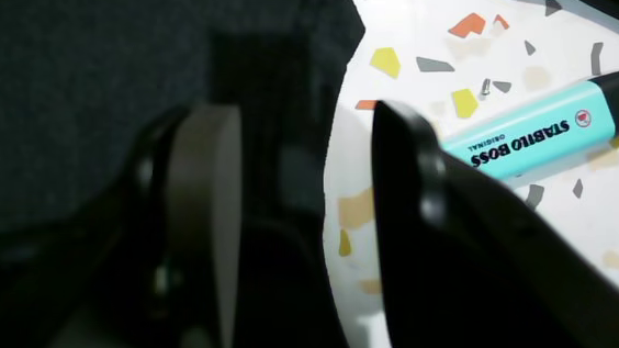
the surface at (598, 65) camera depth	27.4 cm.
the surface at (75, 288) observed depth	7.1 cm.
distant one of the surface at (484, 156), the surface at (11, 205)	The surface at (484, 156).
dist the surface at (598, 65) to the surface at (121, 73)	20.8 cm.
